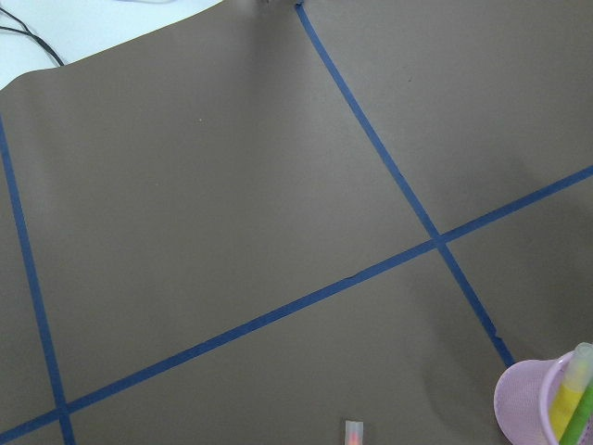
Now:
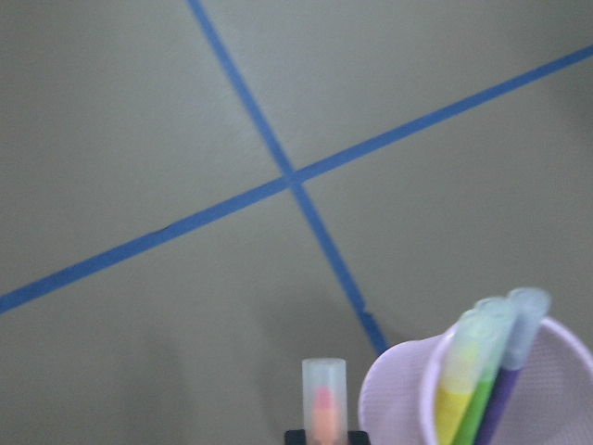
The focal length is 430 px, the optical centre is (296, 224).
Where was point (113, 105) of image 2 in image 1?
[315, 193]
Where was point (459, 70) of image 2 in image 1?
[566, 147]
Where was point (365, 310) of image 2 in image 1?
[496, 334]
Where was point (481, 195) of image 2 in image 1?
[586, 248]
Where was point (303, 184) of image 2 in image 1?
[446, 244]
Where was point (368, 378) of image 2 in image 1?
[500, 382]
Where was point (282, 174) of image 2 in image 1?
[430, 238]
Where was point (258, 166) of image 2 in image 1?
[414, 232]
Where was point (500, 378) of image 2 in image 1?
[591, 385]
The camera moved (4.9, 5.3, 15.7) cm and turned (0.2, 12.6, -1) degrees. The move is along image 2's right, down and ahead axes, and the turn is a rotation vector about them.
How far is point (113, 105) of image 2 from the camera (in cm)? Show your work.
Match in image 1: (315, 193)
Lens distortion: small
Corrected for the turn = (315, 193) rotated by (-0.2, -12.6, 1) degrees = (220, 194)
Parallax in x = 220 - 113 = 107 px
Pixels from centre = 220 - 296 = -76 px
Depth = (focal length * move right - pixels from centre * move ahead) / parallax = (430 * 4.9 - (-76) * 15.7) / 107 = (2107 - (-1193.2)) / 107 = 3300.2 / 107 = 30.8 cm
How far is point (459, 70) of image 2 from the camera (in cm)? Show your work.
Match in image 1: (566, 147)
Lens distortion: small
Corrected for the turn = (566, 147) rotated by (-0.2, -12.6, 1) degrees = (449, 160)
Parallax in y = 160 - 70 = 90 px
Pixels from centre = 160 - 224 = -64 px
Depth = (focal length * move down - pixels from centre * move ahead) / parallax = (430 * 5.3 - (-64) * 15.7) / 90 = (2279 - (-1004.8)) / 90 = 3283.8 / 90 = 36.5 cm
